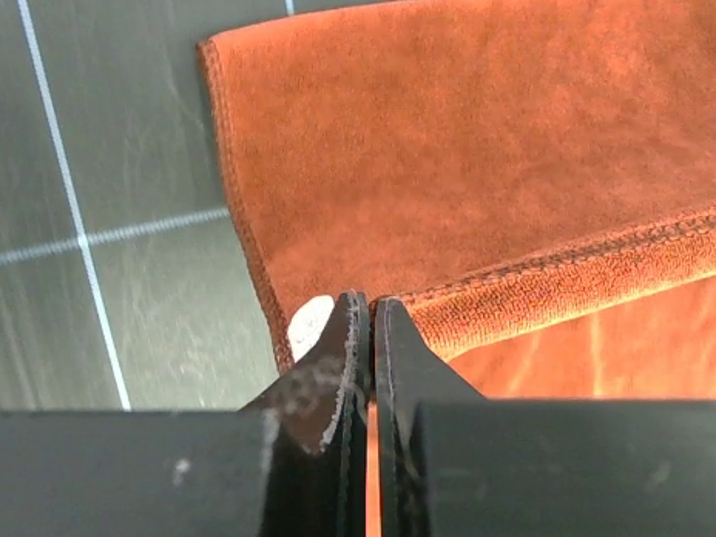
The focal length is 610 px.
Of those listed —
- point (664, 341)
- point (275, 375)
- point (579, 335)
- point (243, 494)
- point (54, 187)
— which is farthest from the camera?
point (664, 341)

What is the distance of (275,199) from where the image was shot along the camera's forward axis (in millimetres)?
268

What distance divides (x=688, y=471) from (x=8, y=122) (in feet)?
0.87

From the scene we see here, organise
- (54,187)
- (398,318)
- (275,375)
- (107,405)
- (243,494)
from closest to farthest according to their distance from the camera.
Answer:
(243,494) < (398,318) < (54,187) < (107,405) < (275,375)

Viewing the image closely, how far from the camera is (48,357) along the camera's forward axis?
256 millimetres

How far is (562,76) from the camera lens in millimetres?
299

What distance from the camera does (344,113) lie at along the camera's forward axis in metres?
0.27

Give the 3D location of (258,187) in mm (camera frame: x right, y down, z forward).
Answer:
(-43, -36, 266)

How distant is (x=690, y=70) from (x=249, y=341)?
0.27 metres

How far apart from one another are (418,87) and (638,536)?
27.2 centimetres

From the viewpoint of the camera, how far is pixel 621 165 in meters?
0.28

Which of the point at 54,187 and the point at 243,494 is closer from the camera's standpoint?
the point at 243,494

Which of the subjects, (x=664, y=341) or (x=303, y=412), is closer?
(x=303, y=412)

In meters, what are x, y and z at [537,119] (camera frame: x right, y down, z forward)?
(0.089, -0.074, 0.294)

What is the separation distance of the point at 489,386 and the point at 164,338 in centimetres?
16.5

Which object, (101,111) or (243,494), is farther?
(101,111)

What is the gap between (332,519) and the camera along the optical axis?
0.06 meters

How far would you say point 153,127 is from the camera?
0.25 m

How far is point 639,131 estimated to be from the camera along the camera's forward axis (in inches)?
11.49

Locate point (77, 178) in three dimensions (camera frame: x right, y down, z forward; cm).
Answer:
(-11.3, -3.7, 24.8)

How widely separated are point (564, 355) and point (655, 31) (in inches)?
7.19

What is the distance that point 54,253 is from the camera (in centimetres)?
25.0

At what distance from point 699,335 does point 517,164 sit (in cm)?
18.6
